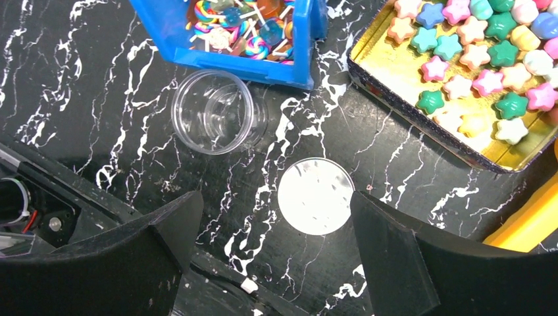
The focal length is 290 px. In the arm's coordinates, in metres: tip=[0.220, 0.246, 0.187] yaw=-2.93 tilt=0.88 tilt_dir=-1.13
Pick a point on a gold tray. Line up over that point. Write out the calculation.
Gold tray: at (385, 65)
Going straight down, the gripper lands at: (315, 175)
Offset right in the image ~ 0.070 m
Offset up in the image ~ 0.113 m
Image right, in the arm's axes = (cos(yaw), sin(yaw)) = (cos(-2.93), sin(-2.93)) = (-0.978, -0.210)
Image up, in the arm's axes = (-sin(yaw), cos(yaw)) = (0.210, -0.978)
Move = offset right * image right + offset up * image up = 0.070 * (-0.978, -0.210) + 0.113 * (0.210, -0.978) = (-0.045, -0.125) m
Target = tip + move = (0.220, 0.246) + (-0.045, -0.125) = (0.175, 0.121) m
Distance to move = sqrt((-0.045)**2 + (-0.125)**2) = 0.133 m
Lined up to begin with (within 0.02 m)? 0.133 >= 0.02, so no
